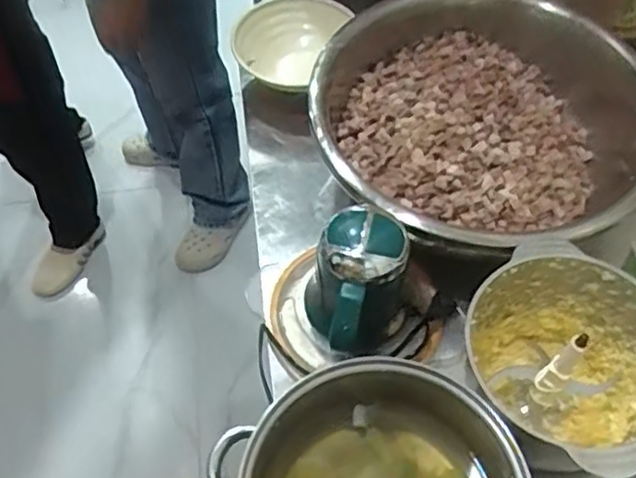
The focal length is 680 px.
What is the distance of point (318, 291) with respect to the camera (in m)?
0.673

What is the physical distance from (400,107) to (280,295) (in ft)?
0.890

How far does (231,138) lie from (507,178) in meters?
0.834

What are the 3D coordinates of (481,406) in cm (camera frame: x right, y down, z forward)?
(13.8, 14.1, 57.5)

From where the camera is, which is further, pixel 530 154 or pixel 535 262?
pixel 530 154

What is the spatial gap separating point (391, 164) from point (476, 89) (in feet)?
0.455

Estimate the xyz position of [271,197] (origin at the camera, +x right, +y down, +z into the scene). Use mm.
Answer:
(-57, -52, 846)

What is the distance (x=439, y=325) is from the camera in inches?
29.12

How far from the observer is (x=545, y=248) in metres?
0.645

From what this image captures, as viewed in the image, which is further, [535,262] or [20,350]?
[20,350]

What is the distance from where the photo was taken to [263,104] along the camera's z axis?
0.916 metres

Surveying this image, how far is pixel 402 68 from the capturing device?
0.879m

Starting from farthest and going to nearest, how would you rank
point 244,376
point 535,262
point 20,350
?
point 20,350 > point 244,376 > point 535,262

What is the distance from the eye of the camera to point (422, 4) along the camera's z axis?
0.850m

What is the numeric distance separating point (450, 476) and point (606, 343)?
210mm

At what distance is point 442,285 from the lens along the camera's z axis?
2.400 ft

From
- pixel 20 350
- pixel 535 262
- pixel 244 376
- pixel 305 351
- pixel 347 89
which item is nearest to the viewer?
pixel 535 262

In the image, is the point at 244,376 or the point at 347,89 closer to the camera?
the point at 347,89

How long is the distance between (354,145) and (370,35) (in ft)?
0.462

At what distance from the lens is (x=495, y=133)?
785 mm

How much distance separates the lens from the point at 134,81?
146.8 centimetres

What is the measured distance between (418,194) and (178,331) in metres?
1.055

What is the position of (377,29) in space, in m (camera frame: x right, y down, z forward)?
(0.073, -0.256, 0.837)
